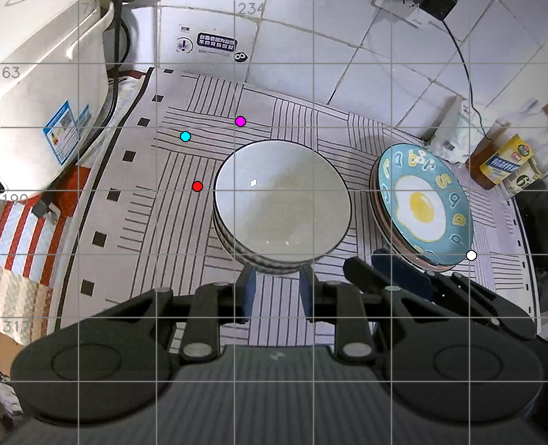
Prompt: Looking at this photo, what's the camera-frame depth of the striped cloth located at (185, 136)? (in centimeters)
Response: around 33.4 cm

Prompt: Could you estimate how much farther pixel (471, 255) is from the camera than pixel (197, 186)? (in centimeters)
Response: around 7.3 cm

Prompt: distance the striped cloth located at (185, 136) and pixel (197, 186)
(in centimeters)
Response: around 7.8 cm

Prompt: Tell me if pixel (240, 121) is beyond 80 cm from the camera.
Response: nope

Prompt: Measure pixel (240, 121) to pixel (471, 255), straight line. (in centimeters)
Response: around 44.3 cm

